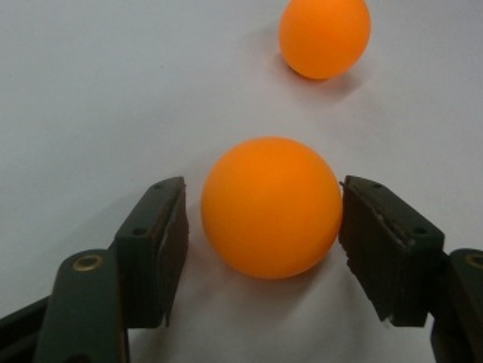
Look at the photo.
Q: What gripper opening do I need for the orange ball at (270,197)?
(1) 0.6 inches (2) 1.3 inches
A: (2) 1.3 inches
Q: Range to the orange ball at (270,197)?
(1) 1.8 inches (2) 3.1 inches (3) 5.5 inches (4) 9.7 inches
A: (2) 3.1 inches
